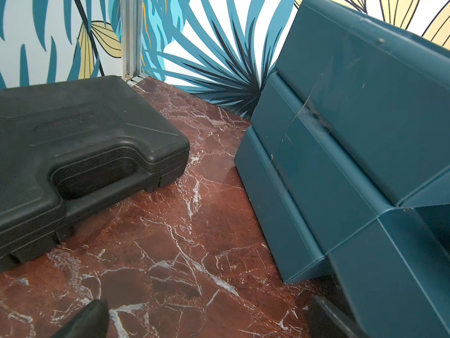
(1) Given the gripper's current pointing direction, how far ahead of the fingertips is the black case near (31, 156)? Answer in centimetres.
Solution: The black case near (31, 156): 13.0cm.
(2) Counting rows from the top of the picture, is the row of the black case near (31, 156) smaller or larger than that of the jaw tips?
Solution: The row number is smaller for the black case near (31, 156).
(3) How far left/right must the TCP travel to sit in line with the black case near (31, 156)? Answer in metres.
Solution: Close to 0.168m left.
